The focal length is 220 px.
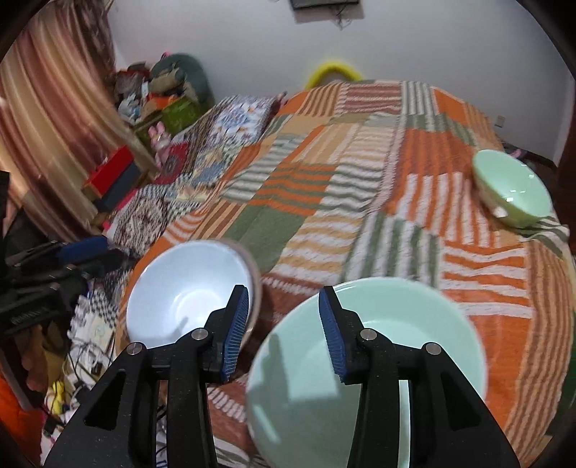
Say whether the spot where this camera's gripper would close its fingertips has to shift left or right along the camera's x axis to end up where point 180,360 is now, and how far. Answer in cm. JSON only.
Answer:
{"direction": "left", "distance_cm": 3.5}

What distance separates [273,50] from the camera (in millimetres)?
1051

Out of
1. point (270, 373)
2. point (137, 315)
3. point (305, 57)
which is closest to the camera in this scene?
point (270, 373)

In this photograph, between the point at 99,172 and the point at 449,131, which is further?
the point at 99,172

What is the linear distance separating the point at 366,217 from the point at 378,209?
0.70 inches

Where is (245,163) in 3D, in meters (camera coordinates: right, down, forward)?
(-0.094, -0.197, 0.551)

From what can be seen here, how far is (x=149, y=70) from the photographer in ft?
3.791

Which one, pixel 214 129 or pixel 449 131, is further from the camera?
pixel 214 129

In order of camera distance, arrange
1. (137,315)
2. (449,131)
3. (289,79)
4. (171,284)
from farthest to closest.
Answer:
(289,79) > (449,131) > (171,284) > (137,315)

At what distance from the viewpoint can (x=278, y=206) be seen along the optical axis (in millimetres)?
329

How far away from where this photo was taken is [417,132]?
0.353m

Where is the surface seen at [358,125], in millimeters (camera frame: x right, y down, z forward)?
(176, -262, 442)

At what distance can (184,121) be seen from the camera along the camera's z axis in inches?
50.52

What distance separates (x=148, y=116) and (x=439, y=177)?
159.2 centimetres

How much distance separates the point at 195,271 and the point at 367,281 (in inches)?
7.06

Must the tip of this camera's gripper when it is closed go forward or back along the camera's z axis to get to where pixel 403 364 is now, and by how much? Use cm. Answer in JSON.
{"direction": "back", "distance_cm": 6.6}

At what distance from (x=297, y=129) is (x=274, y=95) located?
1.065m

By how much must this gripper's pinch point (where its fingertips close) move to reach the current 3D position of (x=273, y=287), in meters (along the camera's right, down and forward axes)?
(-0.011, 0.016, 0.110)

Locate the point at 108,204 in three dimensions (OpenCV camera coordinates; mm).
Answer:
(-753, -151, 749)

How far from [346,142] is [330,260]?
282 millimetres

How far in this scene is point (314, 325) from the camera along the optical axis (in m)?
0.174

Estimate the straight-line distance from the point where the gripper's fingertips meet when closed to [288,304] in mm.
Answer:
94

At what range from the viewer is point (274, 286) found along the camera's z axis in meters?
0.239

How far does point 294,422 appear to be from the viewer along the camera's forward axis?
13.0cm

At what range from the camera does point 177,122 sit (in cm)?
123.7

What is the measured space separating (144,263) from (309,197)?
1.063 feet
